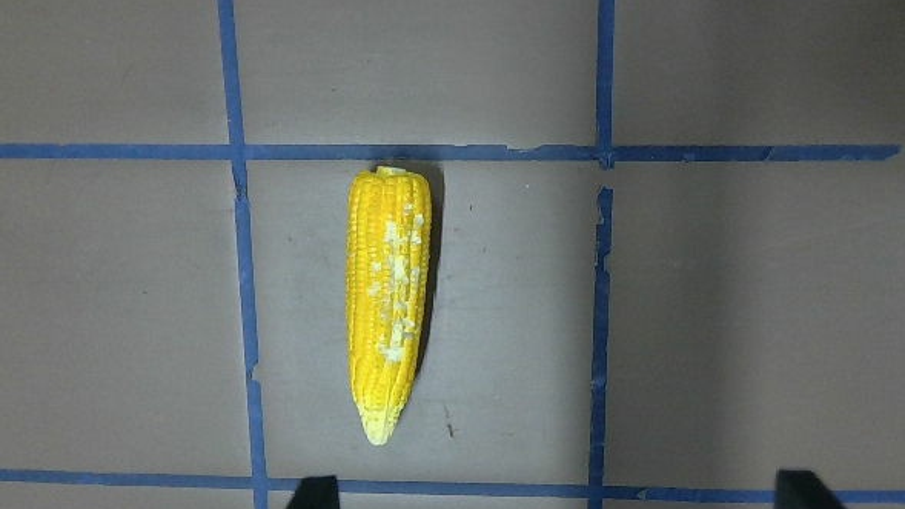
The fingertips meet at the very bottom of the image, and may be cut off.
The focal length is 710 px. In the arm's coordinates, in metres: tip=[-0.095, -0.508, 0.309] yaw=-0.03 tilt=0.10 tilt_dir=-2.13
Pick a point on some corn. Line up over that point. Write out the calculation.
Corn: pixel (391, 197)
Spot straight below the gripper: (538, 231)
Error right in the picture ≈ -0.088 m
Error up in the picture ≈ 0.029 m
Picture right, in the arm's axes = (cos(yaw), sin(yaw)) = (cos(-0.03), sin(-0.03)) = (1.000, -0.030)
Picture up, in the arm's axes = (-sin(yaw), cos(yaw)) = (0.030, 1.000)
Move = error right × picture right + error up × picture up = -0.088 × (1.000, -0.030) + 0.029 × (0.030, 1.000) = (-0.087, 0.032) m
New position = tip + move = (-0.095, -0.508) + (-0.087, 0.032) = (-0.182, -0.476) m
Length of the move = √((-0.087)² + 0.032²) = 0.093 m
Lined up before the move (within 0.02 m)? 0.093 ≥ 0.02, so no
